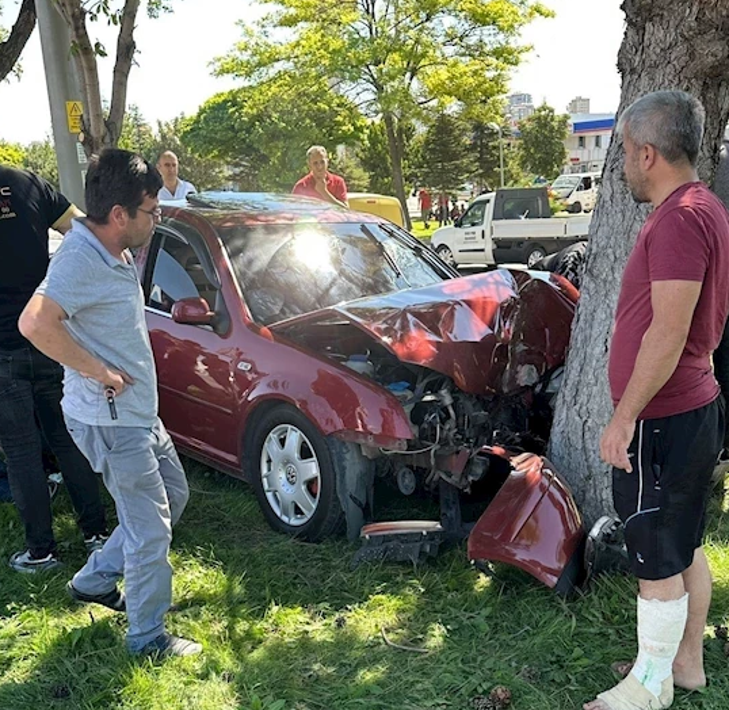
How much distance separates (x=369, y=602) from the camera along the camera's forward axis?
3520 millimetres

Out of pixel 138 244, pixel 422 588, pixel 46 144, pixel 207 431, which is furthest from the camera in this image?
pixel 46 144

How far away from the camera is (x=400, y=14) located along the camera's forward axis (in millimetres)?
20783

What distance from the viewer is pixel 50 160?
2576 inches

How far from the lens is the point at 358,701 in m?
2.84

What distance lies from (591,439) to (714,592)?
810mm

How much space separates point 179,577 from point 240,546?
40 centimetres

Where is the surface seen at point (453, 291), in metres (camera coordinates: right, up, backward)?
(0.47, 0.33, -4.28)

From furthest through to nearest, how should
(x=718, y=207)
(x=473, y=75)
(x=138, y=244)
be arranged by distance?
(x=473, y=75) → (x=138, y=244) → (x=718, y=207)

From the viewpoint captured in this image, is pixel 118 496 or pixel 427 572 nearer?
pixel 118 496

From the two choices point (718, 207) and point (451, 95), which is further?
point (451, 95)

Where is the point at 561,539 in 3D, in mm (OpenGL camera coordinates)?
(800, -749, -3342)

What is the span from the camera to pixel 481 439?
13.0 ft

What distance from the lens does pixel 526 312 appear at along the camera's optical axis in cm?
427

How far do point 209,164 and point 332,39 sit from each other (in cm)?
3606

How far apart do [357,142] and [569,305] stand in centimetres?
3319

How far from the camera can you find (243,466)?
4.36 metres

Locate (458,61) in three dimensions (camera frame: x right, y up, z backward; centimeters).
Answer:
(249, 777, -2133)

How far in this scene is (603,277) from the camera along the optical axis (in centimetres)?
376

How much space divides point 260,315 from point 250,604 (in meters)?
1.55

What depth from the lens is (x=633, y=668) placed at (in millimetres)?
2711

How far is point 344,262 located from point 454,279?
26.9 inches

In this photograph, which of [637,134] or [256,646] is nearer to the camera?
[637,134]
